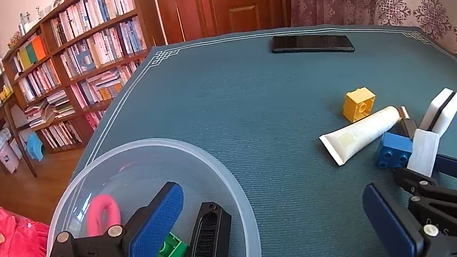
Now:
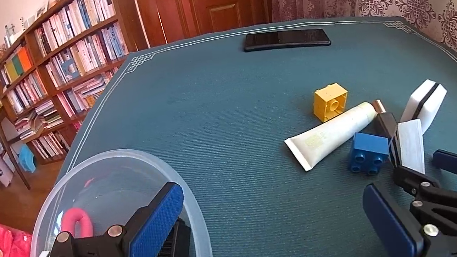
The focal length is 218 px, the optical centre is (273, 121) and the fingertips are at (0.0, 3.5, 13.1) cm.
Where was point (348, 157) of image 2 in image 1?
[376, 154]
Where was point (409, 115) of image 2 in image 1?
[428, 120]
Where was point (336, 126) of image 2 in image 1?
[366, 126]
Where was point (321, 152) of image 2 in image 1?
[353, 149]
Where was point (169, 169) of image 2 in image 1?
[211, 158]
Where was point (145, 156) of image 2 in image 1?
[185, 146]
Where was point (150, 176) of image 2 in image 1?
[189, 164]
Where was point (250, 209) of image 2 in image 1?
[287, 199]
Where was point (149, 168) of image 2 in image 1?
[189, 157]
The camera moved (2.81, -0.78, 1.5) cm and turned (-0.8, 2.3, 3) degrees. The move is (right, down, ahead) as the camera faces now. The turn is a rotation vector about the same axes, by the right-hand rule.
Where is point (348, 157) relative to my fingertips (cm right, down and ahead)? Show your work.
Same point in image 1: (376, 154)
Lens distortion: too large to triangulate
Estimated depth: about 20.0 cm
Right of the camera: about 7.3 cm
Down from the camera: about 3.5 cm
Offset = (right, down, depth) - fingertips = (7.3, 3.5, 20.0) - (0.0, 3.5, 13.1) = (7.3, 0.0, 6.9) cm
Between the fingers? no
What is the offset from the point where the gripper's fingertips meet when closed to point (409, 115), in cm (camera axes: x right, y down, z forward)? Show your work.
Same point in image 1: (428, 120)
Lens distortion: too large to triangulate
Estimated depth: about 19.0 cm
Right of the camera: about 13.8 cm
Down from the camera: about -0.6 cm
Offset = (right, down, depth) - fingertips = (13.8, -0.6, 19.0) - (0.0, 3.5, 13.1) = (13.8, -4.1, 5.9) cm
Between the fingers? no
